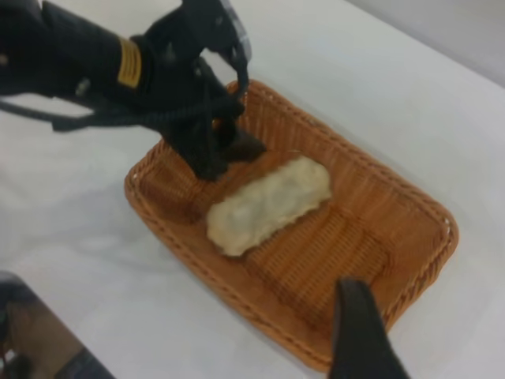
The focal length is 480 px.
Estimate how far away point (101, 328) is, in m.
0.52
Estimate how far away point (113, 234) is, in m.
0.56
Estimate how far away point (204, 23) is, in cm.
35.2
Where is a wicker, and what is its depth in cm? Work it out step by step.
Pixel: (383, 233)
Edges: (226, 301), (345, 140)
Size in the image = sqrt((345 - 226)^2 + (301 - 140)^2) = 200 px
Actual size: about 20.5 cm
Depth = focal length * actual size / size in the image = 480 * 20.5 / 200 = 49.2 cm
